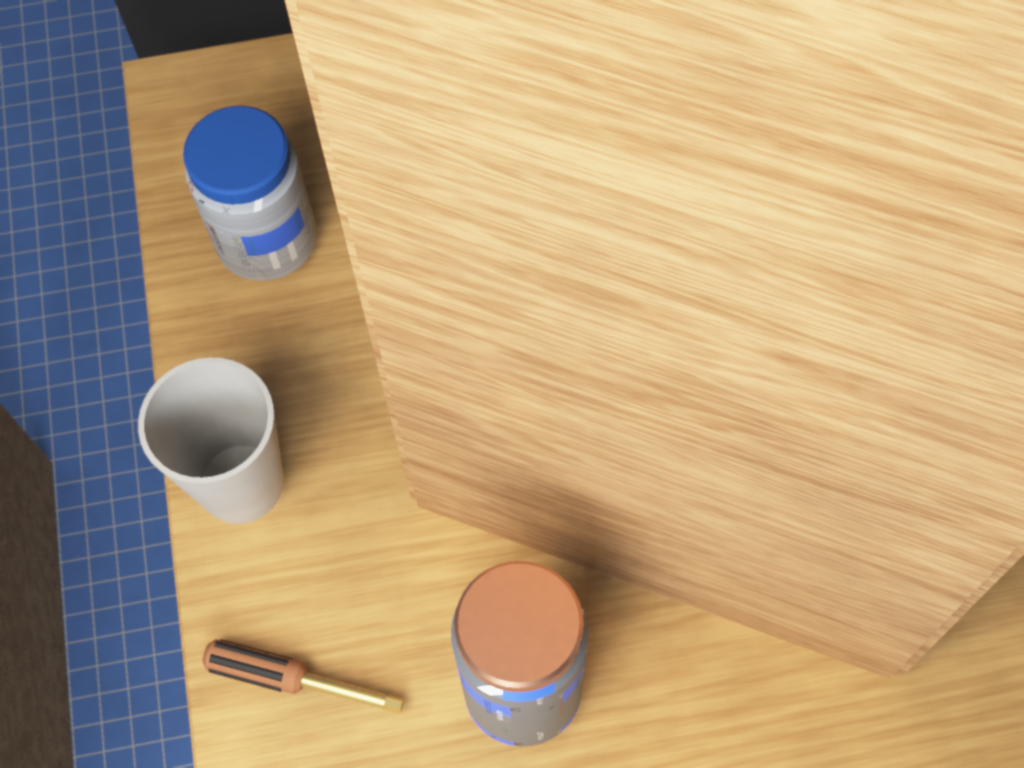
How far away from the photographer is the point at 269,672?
83.2 centimetres

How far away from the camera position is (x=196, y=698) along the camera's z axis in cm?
84.6

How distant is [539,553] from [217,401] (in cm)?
20.6

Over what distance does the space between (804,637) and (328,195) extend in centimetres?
41.3

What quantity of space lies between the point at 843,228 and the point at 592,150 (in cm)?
8.1

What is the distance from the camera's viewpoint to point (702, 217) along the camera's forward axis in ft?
1.57

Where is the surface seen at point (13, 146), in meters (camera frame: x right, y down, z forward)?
(-0.601, -0.286, 1.801)

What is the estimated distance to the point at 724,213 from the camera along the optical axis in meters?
0.47

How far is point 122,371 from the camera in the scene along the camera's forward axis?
5.509ft

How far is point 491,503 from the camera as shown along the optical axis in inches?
32.65

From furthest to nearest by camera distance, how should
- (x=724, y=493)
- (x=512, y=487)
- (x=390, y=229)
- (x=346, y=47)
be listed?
(x=512, y=487) > (x=724, y=493) > (x=390, y=229) > (x=346, y=47)

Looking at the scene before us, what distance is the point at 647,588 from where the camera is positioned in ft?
2.83

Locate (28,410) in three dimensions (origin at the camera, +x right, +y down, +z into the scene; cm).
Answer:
(-53.8, 2.9, 166.2)

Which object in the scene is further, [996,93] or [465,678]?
[465,678]

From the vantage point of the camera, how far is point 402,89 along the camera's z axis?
1.562ft

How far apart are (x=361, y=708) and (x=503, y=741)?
0.08 m

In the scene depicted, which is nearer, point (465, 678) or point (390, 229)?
point (390, 229)

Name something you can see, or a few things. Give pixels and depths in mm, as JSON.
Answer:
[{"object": "jar", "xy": [250, 192], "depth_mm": 855}]
